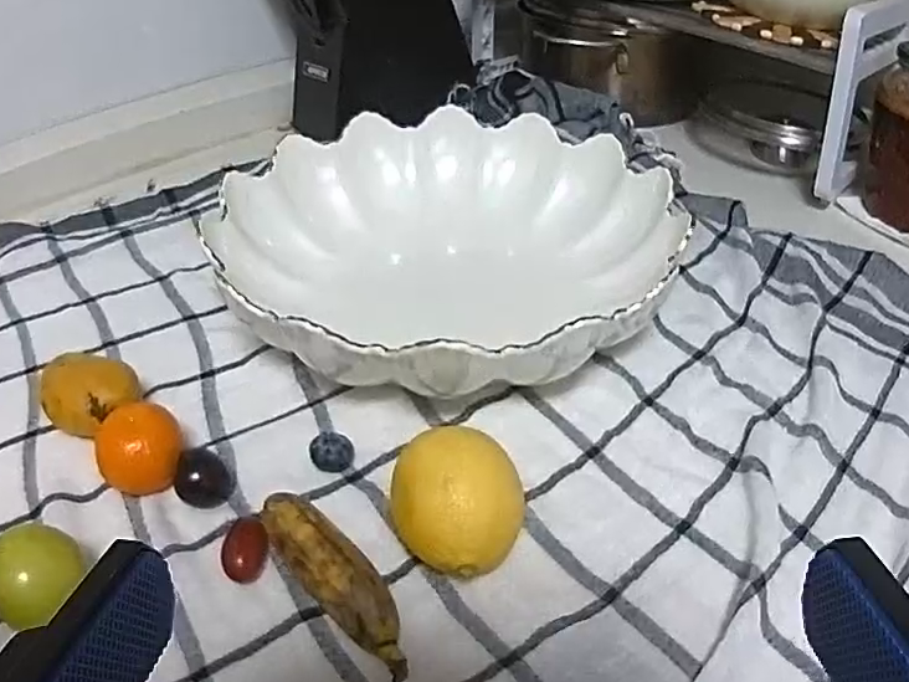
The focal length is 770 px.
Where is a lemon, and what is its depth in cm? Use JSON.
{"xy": [458, 495], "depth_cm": 28.8}
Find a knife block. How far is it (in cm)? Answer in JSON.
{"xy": [389, 46], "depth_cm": 63.5}
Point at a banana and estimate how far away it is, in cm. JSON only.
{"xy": [313, 550], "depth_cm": 28.6}
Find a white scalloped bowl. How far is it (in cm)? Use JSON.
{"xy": [451, 254], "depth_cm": 51.3}
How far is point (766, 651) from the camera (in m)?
0.273
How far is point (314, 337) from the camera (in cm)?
33.8
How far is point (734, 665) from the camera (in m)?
0.266
